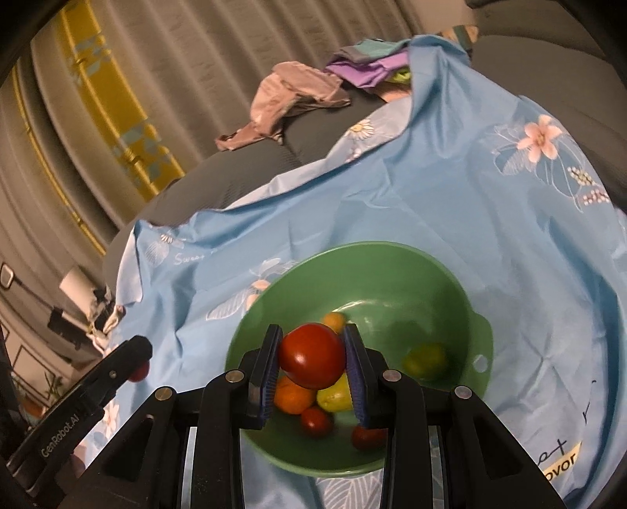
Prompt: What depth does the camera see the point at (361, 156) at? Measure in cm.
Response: 49.3 centimeters

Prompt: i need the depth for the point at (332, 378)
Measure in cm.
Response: 9.9 centimeters

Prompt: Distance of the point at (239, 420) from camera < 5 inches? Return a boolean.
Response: True

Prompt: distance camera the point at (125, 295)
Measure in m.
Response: 0.608 meters

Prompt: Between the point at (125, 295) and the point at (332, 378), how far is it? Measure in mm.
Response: 800 millimeters

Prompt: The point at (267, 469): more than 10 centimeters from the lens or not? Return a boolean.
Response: True

